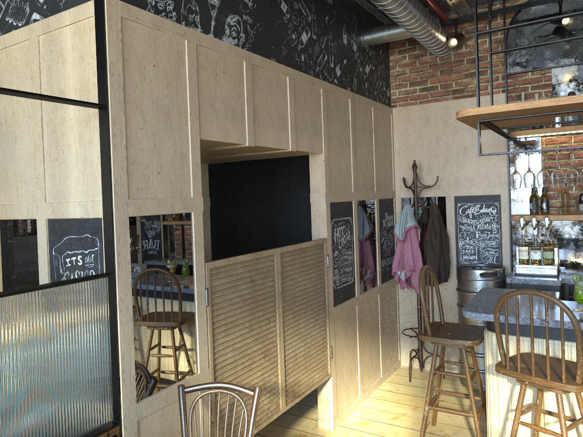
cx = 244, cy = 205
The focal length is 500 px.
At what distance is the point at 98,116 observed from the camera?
2.00 meters

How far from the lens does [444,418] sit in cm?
374

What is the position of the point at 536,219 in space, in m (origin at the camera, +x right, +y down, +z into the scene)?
(2.39, 0.12, 4.09)

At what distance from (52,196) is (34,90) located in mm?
490

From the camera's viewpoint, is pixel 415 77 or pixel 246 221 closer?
pixel 415 77

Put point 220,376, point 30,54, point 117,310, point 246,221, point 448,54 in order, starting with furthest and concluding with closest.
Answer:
point 246,221, point 448,54, point 220,376, point 30,54, point 117,310

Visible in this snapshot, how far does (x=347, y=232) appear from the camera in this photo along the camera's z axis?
392 cm

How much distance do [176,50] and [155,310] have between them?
3.88ft

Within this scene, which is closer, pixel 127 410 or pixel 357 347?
pixel 127 410

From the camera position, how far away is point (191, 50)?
2.39 meters

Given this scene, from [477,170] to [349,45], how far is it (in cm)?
164

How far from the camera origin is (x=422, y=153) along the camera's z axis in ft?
15.6

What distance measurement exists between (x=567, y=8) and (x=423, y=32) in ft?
4.15

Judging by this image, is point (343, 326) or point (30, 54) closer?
point (30, 54)

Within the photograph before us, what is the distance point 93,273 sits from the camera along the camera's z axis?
2.08 m

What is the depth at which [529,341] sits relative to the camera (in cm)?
290

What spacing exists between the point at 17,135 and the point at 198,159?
2.81ft

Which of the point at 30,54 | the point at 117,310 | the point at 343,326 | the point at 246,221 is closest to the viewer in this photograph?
the point at 117,310

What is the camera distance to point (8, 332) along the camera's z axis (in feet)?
5.43

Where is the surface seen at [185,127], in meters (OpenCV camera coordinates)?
(-0.28, -0.37, 2.36)

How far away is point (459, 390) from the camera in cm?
426

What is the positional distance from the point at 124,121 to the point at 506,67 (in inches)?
144

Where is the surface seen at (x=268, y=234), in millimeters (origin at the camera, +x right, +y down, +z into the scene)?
(249, 289, 5064)
